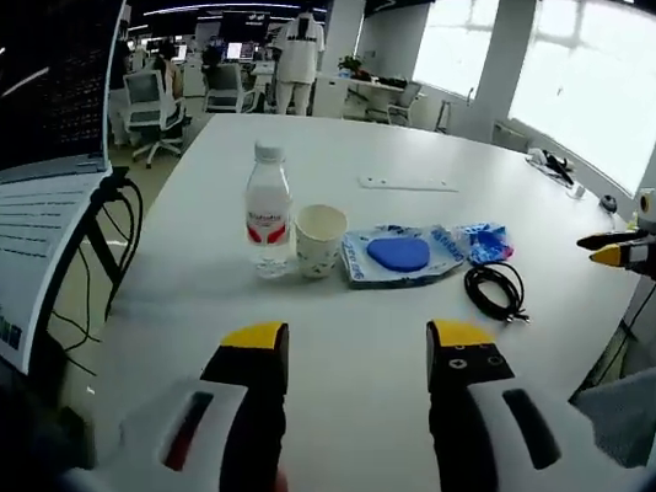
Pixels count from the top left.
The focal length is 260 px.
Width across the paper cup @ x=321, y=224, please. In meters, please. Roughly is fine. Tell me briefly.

The span of the paper cup @ x=321, y=224 from edge to edge is 0.05 meters.

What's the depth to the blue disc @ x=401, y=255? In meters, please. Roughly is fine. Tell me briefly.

The blue disc @ x=401, y=255 has a depth from the camera of 0.40 meters.

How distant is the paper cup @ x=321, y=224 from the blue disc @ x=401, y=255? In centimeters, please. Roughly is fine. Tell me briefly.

distance from the blue disc @ x=401, y=255 to the paper cup @ x=321, y=224 is roughly 14 centimeters

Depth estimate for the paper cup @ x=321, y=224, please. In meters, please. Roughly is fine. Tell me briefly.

The paper cup @ x=321, y=224 has a depth from the camera of 0.35 meters.

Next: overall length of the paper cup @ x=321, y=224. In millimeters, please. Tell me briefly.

The estimated length of the paper cup @ x=321, y=224 is 97 millimeters.

